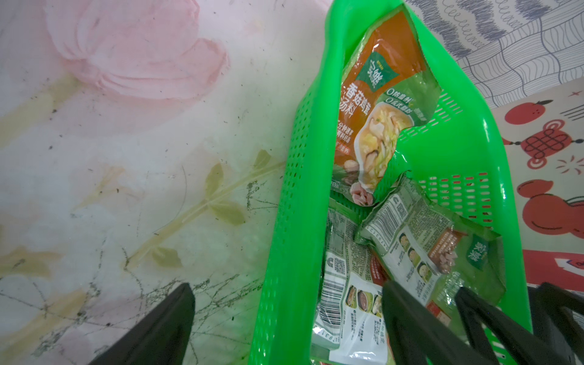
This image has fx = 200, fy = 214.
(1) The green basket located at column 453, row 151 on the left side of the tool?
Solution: no
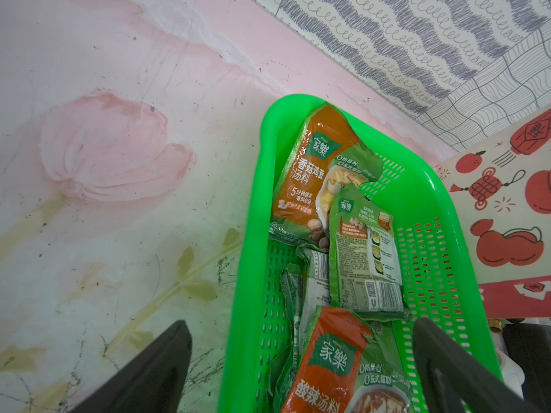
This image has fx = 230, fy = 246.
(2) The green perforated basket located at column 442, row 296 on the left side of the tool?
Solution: no
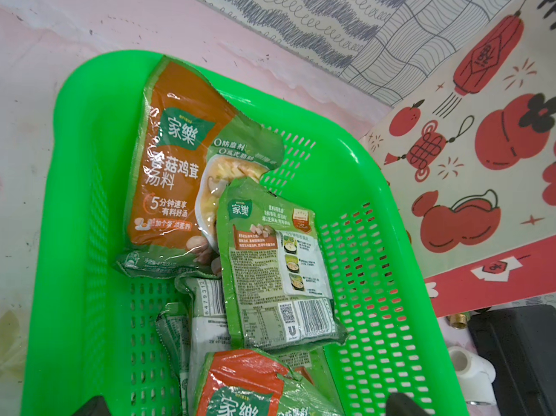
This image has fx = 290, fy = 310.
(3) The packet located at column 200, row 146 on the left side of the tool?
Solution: yes
